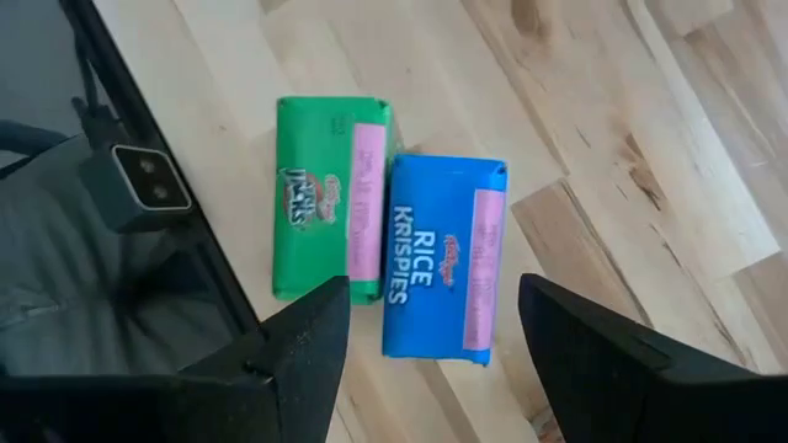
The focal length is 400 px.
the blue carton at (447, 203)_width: 4cm
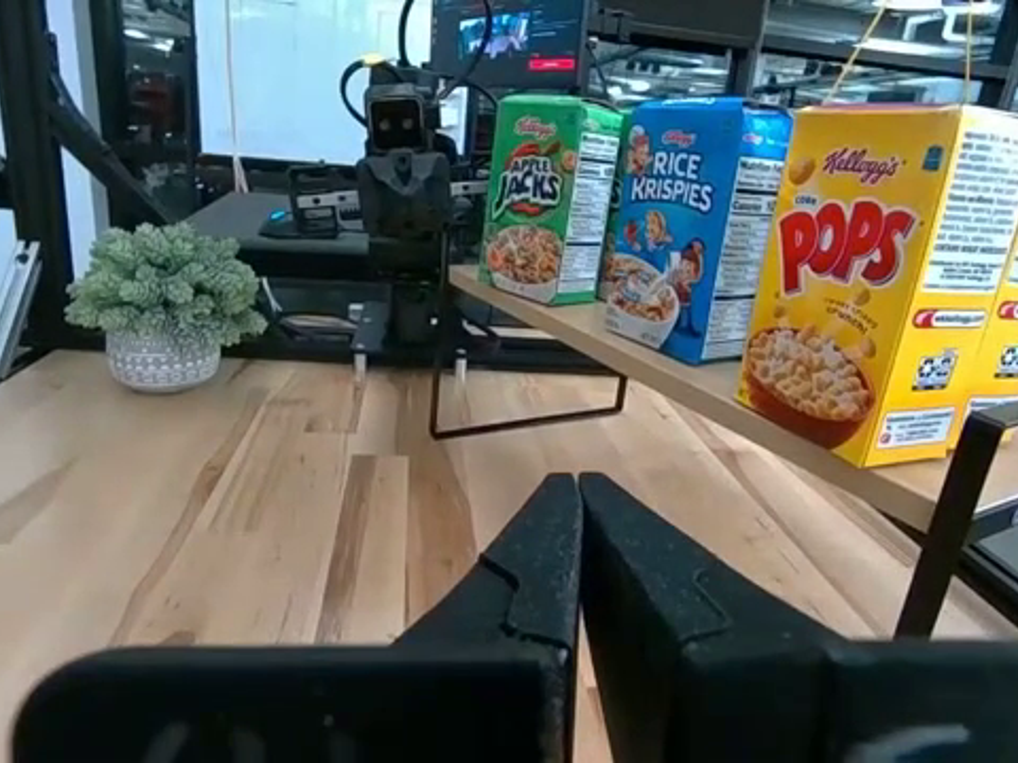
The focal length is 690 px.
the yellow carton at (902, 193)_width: 8cm
